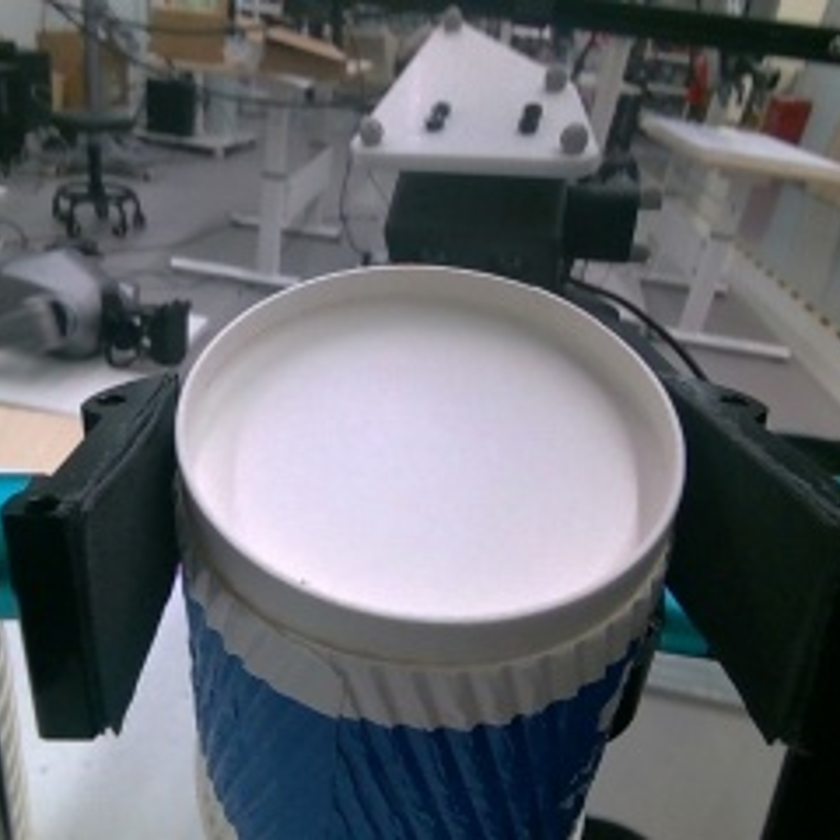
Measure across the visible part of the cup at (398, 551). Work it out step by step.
Actual span ≈ 5.1 cm
Opposite edges: (187, 551), (663, 551)
Apparent span = 663 - 187 = 476 px
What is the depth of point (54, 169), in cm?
357.5
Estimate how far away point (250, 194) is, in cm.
385.8
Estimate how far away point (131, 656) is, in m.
0.08
